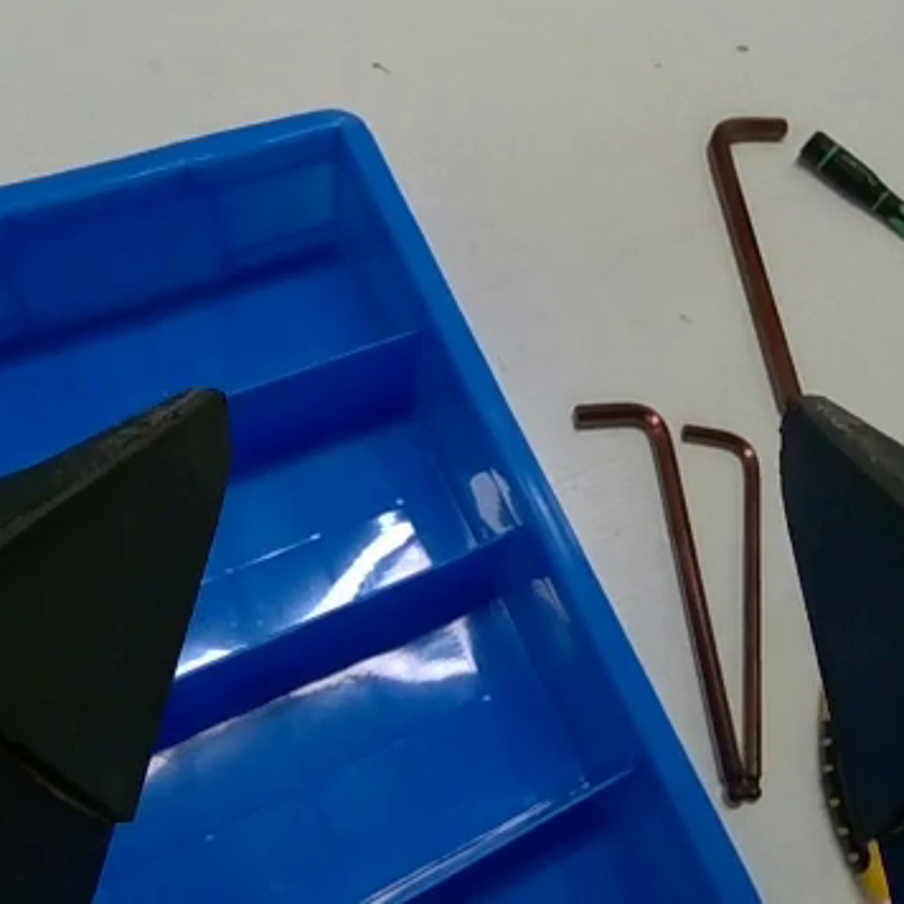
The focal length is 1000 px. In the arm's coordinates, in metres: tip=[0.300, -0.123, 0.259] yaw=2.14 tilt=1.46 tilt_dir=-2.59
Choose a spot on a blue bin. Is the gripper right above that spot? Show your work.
Blue bin: pixel (415, 712)
Going straight down, the gripper lands at: (384, 720)
Offset right in the image: about 0.010 m
Offset up in the image: about 0.003 m
Image right, in the arm's axes = (cos(yaw), sin(yaw)) = (cos(2.14), sin(2.14)) = (-0.539, 0.842)
Image up, in the arm's axes = (-sin(yaw), cos(yaw)) = (-0.842, -0.539)
Move = offset right * image right + offset up * image up = 0.010 * (-0.539, 0.842) + 0.003 * (-0.842, -0.539) = (-0.008, 0.007) m
New position = tip + move = (0.300, -0.123) + (-0.008, 0.007) = (0.292, -0.116) m
Distance to move = sqrt((-0.008)^2 + 0.007^2) = 0.011 m
Lined up (within 0.02 m)? 0.011 < 0.02, so yes
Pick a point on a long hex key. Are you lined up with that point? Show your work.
Long hex key: pixel (590, 415)
Going straight down, the gripper lands at: (384, 720)
Offset right in the image: about 0.075 m
Offset up in the image: about 0.125 m
Image right, in the arm's axes = (cos(yaw), sin(yaw)) = (cos(2.14), sin(2.14)) = (-0.539, 0.842)
Image up, in the arm's axes = (-sin(yaw), cos(yaw)) = (-0.842, -0.539)
Move = offset right * image right + offset up * image up = 0.075 * (-0.539, 0.842) + 0.125 * (-0.842, -0.539) = (-0.146, -0.004) m
New position = tip + move = (0.300, -0.123) + (-0.146, -0.004) = (0.154, -0.127) m
Distance to move = sqrt((-0.146)^2 + (-0.004)^2) = 0.146 m
Lined up (within 0.02 m)? 0.146 >= 0.02, so no
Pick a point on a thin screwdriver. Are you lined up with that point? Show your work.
Thin screwdriver: pixel (821, 156)
Going straight down, the gripper lands at: (384, 720)
Offset right in the image: about 0.198 m
Offset up in the image: about 0.280 m
Image right, in the arm's axes = (cos(yaw), sin(yaw)) = (cos(2.14), sin(2.14)) = (-0.539, 0.842)
Image up, in the arm's axes = (-sin(yaw), cos(yaw)) = (-0.842, -0.539)
Move = offset right * image right + offset up * image up = 0.198 * (-0.539, 0.842) + 0.280 * (-0.842, -0.539) = (-0.342, 0.016) m
New position = tip + move = (0.300, -0.123) + (-0.342, 0.016) = (-0.042, -0.107) m
Distance to move = sqrt((-0.342)^2 + 0.016^2) = 0.342 m
Lined up (within 0.02 m)? 0.342 >= 0.02, so no
